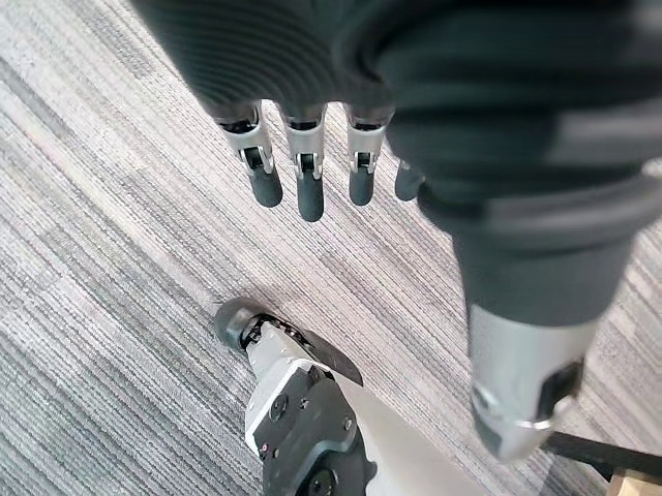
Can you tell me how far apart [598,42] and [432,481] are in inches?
4.94

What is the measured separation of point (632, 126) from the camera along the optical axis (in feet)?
0.136

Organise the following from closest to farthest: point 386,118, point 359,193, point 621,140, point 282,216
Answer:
point 621,140 < point 386,118 < point 359,193 < point 282,216

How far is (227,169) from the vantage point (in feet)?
1.433

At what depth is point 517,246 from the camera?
0.162 feet

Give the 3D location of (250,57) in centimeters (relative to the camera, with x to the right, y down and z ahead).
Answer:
(-1.9, -4.2, 6.6)

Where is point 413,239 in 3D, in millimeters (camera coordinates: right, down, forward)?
(113, -27, 486)

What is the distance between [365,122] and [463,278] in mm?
87

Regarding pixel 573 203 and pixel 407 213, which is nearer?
pixel 573 203

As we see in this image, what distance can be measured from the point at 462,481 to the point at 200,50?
0.169m

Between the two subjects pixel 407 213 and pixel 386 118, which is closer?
pixel 386 118

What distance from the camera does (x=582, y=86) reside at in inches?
1.56

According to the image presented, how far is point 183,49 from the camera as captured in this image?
6.4cm

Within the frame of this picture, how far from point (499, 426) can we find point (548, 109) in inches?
2.22

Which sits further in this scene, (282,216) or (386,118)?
(282,216)

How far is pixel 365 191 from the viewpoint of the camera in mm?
177

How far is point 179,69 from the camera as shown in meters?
0.074

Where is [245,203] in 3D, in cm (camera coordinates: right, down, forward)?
(-13.2, -7.4, 43.5)

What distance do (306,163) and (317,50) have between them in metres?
0.090

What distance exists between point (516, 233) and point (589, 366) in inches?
24.23

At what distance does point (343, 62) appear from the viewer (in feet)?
0.197

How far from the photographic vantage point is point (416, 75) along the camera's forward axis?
49 mm

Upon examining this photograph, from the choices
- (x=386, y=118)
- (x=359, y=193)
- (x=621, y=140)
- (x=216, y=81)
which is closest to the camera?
(x=621, y=140)
